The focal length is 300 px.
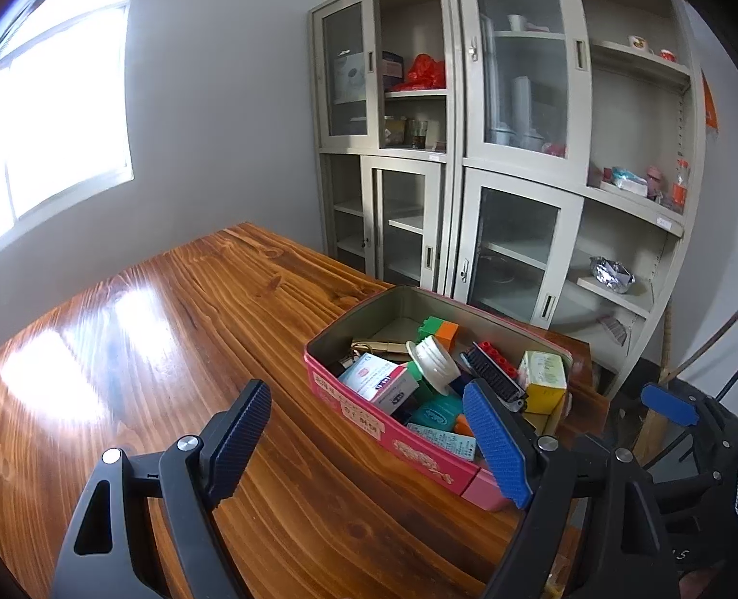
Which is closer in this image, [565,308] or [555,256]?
[555,256]

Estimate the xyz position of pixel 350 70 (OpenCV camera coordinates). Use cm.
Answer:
(-9.0, -116.0, 116.7)

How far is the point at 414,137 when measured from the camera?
46.34 inches

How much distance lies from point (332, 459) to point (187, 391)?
20.2 cm

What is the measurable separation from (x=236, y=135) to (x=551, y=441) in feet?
4.918

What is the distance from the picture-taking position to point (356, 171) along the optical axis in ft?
5.354

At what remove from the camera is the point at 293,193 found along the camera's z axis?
148.3 cm

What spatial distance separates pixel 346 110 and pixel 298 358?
1.417 meters

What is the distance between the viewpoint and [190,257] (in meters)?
0.645

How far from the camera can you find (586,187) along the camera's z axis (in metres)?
0.642

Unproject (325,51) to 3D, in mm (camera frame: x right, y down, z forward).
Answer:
(-216, -1284, 1112)

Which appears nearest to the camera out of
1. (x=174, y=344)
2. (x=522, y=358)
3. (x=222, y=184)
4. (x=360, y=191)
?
(x=522, y=358)

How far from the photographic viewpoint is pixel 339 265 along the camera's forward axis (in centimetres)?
56.6

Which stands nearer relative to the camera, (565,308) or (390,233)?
(565,308)

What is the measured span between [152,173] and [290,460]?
130.2 centimetres

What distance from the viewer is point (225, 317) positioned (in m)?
0.430

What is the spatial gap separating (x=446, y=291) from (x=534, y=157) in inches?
26.48

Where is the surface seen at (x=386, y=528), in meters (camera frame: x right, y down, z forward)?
(0.015, 0.183, 0.184)

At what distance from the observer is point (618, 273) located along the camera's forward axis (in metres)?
0.731

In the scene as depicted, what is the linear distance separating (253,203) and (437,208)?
0.889m

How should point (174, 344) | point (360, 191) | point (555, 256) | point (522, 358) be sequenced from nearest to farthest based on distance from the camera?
point (522, 358), point (174, 344), point (555, 256), point (360, 191)

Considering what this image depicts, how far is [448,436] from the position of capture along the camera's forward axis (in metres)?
0.230

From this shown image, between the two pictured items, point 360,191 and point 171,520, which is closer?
point 171,520
